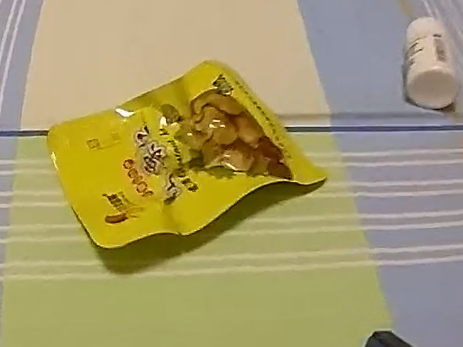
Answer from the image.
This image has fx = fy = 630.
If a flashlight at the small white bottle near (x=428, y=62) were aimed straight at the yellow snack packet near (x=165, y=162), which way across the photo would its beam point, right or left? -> left
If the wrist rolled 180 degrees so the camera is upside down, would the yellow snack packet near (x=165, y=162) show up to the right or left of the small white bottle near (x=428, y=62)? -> right
